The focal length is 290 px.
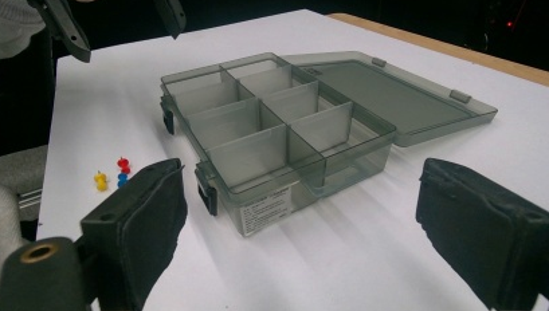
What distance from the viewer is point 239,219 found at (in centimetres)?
17.7

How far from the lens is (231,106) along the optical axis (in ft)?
0.78

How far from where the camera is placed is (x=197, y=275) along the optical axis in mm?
172

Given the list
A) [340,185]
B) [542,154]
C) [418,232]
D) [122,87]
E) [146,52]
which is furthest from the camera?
[146,52]

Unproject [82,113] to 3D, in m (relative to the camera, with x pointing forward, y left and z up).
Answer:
(0.330, 0.219, 0.048)

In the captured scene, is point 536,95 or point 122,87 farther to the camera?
point 122,87

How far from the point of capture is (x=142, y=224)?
2.63 inches

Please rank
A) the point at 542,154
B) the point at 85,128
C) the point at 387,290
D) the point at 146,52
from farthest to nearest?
the point at 146,52 → the point at 85,128 → the point at 542,154 → the point at 387,290

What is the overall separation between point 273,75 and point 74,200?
0.21m

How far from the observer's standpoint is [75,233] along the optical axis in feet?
0.65

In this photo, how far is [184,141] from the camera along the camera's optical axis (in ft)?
0.91

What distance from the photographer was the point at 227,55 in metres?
0.45

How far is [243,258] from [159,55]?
395 millimetres

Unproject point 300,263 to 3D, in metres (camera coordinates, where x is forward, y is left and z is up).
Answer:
(0.175, -0.015, -0.065)

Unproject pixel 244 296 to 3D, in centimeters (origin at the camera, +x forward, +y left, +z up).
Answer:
(16.1, 1.6, -7.8)

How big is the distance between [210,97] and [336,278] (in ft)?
0.64

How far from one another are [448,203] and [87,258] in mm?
89

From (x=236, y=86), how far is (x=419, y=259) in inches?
8.34

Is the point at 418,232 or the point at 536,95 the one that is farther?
the point at 536,95

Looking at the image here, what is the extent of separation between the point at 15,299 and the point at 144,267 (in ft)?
0.08

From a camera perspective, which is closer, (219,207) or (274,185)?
(274,185)

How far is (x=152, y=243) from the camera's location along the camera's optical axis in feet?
0.23

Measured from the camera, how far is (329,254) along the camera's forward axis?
0.18 meters
